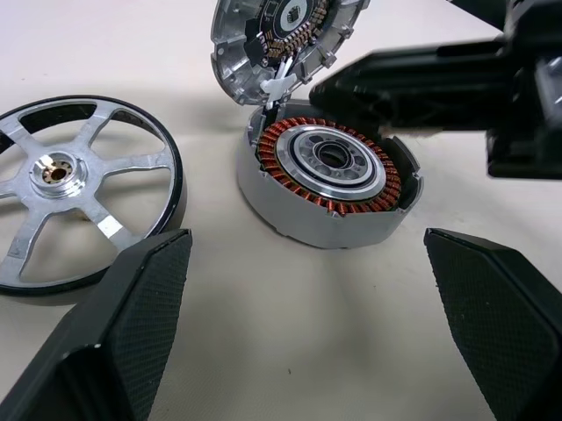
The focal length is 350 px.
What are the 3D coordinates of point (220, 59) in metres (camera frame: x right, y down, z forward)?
(-0.025, -0.065, 0.143)

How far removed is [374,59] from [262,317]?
111 mm

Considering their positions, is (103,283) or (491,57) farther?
(491,57)

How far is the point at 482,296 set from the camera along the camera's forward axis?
0.247 ft

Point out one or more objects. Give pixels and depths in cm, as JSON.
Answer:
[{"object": "lid", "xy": [277, 40], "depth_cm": 16.2}, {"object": "rotor", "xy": [67, 193], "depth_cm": 11.9}, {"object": "housing", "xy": [329, 181], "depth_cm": 16.1}]

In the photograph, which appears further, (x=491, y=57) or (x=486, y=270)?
(x=491, y=57)

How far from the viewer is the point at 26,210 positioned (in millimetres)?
139

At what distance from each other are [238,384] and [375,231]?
0.085 meters

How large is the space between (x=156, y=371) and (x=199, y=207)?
95 mm

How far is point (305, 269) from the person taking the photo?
15.3cm

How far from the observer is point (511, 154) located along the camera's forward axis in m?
0.125

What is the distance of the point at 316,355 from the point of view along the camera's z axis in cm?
12.6

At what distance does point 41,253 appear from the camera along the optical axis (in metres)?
0.130

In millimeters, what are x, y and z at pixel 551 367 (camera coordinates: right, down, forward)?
(45, 26, 57)

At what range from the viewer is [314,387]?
0.119 meters

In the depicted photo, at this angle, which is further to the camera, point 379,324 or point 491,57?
point 379,324

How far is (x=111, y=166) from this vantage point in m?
0.127

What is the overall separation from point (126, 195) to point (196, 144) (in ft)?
0.168
